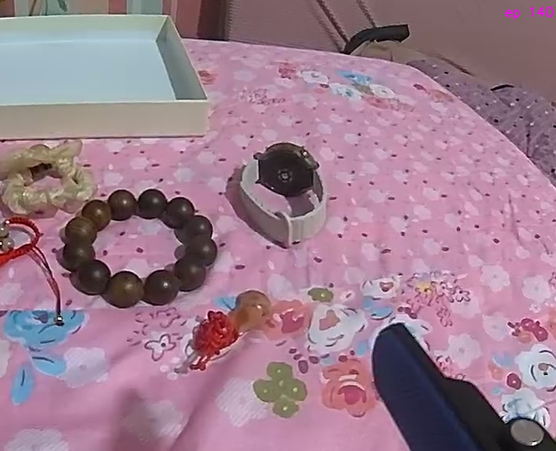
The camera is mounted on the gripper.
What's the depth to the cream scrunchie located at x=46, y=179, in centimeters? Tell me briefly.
It's 30.2 cm away.
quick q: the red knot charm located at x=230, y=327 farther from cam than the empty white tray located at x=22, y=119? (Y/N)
N
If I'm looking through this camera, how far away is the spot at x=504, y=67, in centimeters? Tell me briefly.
Approximately 134.6 cm.
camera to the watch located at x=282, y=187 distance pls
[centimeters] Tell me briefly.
Depth: 36.0 cm.
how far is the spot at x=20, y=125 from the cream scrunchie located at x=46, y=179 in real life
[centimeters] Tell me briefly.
I'd say 7.7 cm.
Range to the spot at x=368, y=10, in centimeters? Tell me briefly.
112.9 cm.
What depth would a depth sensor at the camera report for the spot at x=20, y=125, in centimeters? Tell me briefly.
I'd estimate 34.2 cm.
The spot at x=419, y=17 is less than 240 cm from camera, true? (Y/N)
Y
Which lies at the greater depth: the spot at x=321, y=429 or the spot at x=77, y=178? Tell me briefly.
The spot at x=77, y=178 is further away.
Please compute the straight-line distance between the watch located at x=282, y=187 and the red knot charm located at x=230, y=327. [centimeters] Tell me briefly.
Best guess: 13.7 cm.
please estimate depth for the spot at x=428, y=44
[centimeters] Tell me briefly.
It's about 122.6 cm away.
